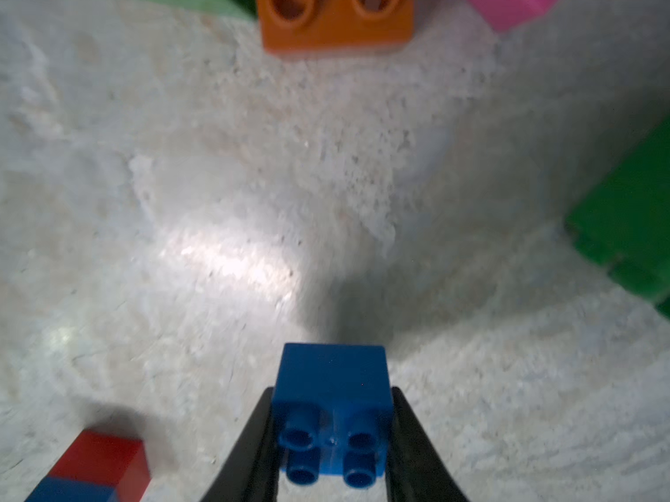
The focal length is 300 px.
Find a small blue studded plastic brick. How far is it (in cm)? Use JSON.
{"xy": [331, 403], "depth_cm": 7.9}
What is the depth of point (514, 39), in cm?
7.9
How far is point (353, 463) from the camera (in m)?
0.083
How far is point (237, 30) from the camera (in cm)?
8.0
